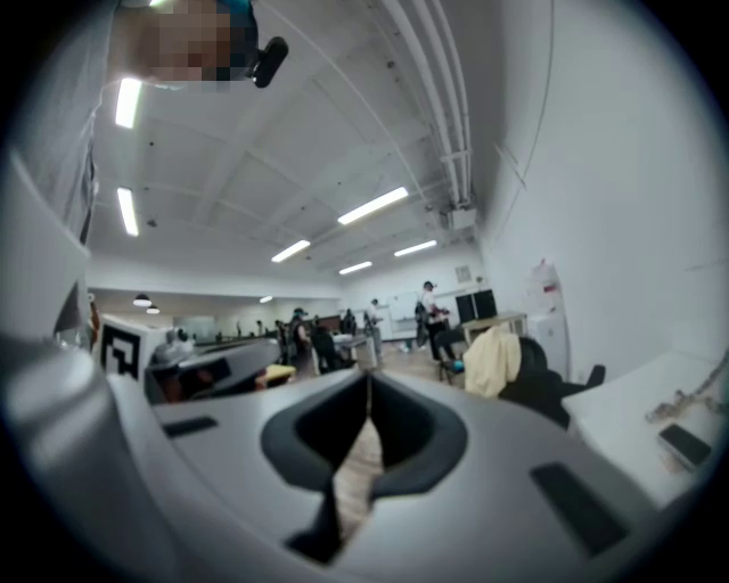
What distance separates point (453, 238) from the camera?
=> About 513.4 centimetres
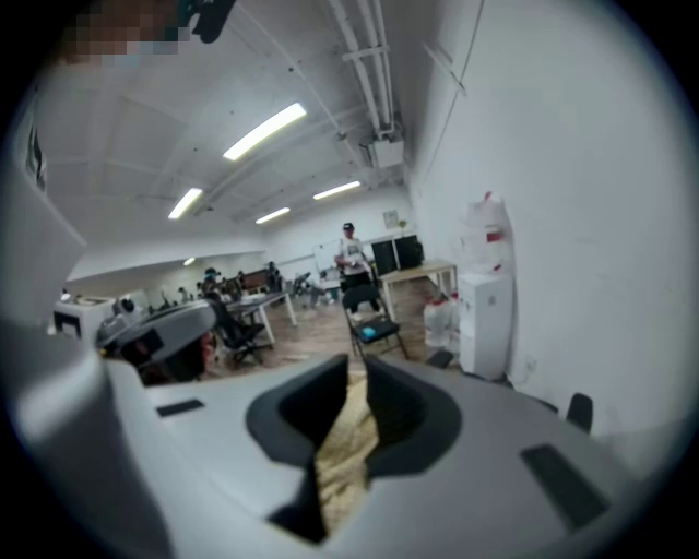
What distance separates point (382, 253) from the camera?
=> About 224.4 centimetres
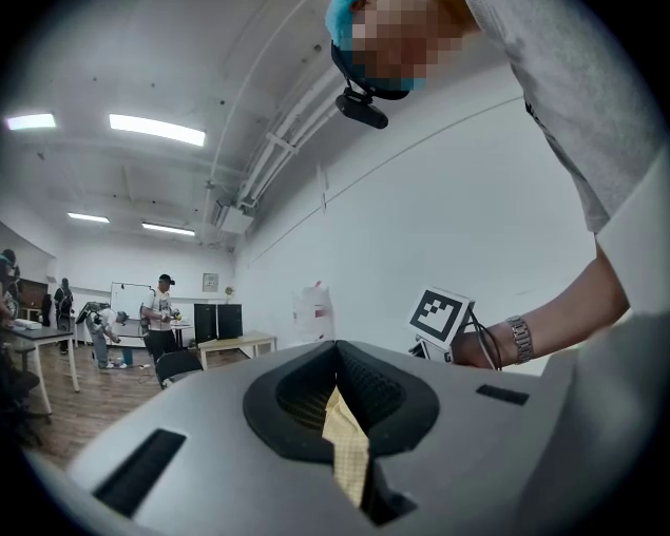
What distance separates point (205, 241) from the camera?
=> About 384.5 centimetres
